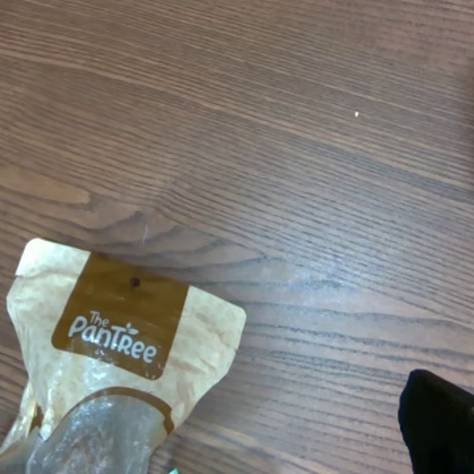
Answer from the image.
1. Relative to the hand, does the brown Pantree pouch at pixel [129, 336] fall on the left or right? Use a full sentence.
With the gripper as reference, the brown Pantree pouch at pixel [129, 336] sits to the left.
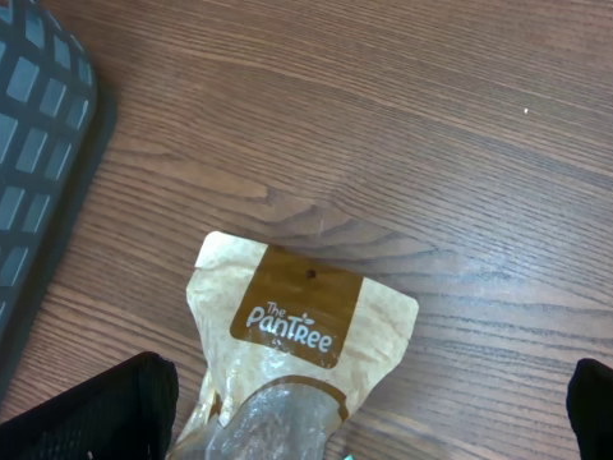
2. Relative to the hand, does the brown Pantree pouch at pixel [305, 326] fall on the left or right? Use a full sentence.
With the gripper as reference, the brown Pantree pouch at pixel [305, 326] sits to the left.
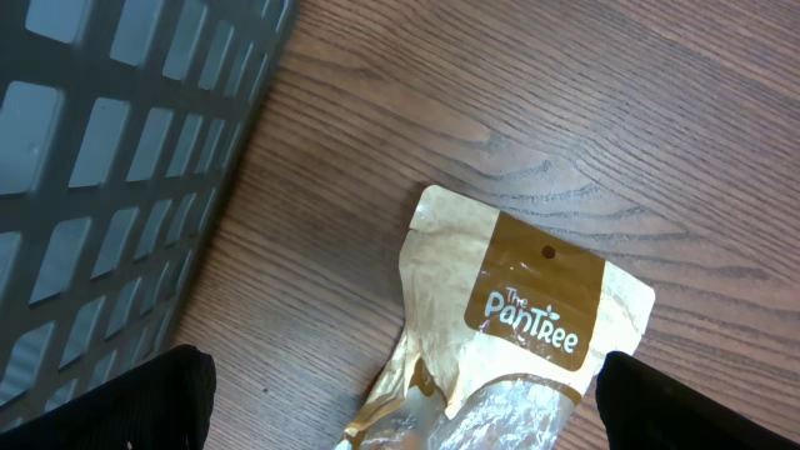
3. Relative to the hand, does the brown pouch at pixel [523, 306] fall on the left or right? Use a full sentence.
With the gripper as reference, the brown pouch at pixel [523, 306] sits to the right.
